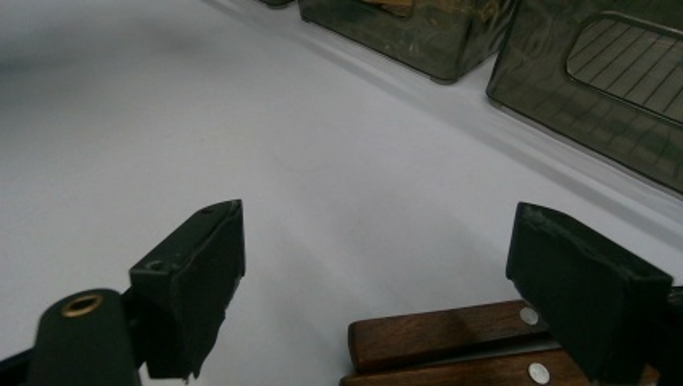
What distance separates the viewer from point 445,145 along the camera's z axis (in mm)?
186

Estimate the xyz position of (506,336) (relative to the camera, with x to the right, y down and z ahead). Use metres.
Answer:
(0.054, 0.047, 0.115)

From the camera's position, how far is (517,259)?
0.091 metres

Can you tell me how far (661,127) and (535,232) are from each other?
0.119 meters

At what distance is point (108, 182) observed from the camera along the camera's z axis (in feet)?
0.586

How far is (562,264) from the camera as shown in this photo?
7.5 centimetres

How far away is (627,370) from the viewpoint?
0.063 metres

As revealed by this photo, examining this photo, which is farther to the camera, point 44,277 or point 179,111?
point 179,111

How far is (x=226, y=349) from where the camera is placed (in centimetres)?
12.4

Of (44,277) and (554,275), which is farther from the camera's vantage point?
(44,277)

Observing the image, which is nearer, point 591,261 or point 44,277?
point 591,261

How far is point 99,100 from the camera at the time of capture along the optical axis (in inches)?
8.91

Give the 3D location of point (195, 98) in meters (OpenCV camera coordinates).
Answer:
(-0.093, -0.060, 0.223)

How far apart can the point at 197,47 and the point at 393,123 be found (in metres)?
0.170

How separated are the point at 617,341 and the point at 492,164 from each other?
124mm

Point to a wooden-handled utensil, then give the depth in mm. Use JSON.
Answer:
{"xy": [438, 333], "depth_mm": 116}

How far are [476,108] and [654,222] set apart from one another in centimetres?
10.1

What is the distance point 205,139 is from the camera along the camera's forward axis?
0.197m
